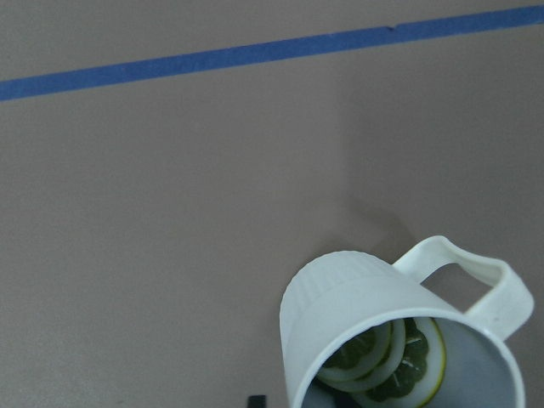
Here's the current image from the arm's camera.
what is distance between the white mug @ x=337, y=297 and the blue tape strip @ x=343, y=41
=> 136mm.
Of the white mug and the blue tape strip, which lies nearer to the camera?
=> The white mug.
